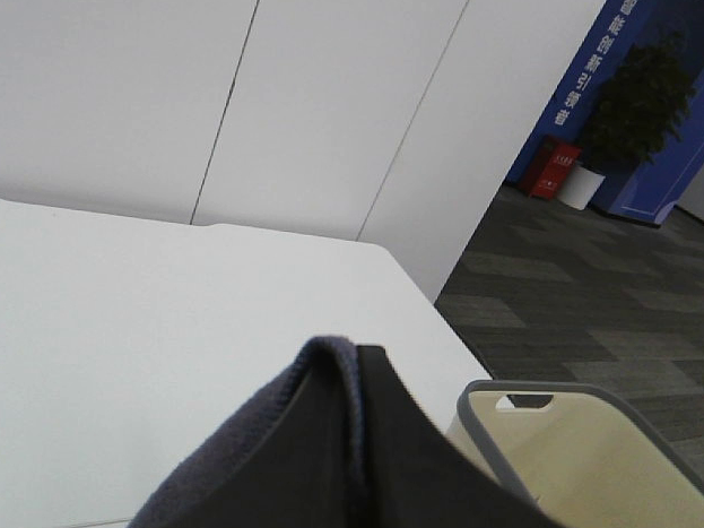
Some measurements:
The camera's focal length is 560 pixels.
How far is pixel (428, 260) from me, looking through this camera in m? Approximately 1.496 m.
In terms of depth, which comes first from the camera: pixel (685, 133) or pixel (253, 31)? Pixel (253, 31), it seems.
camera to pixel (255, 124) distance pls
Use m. Estimated at 1.042 m.
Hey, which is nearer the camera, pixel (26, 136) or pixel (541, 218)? Should be pixel (26, 136).
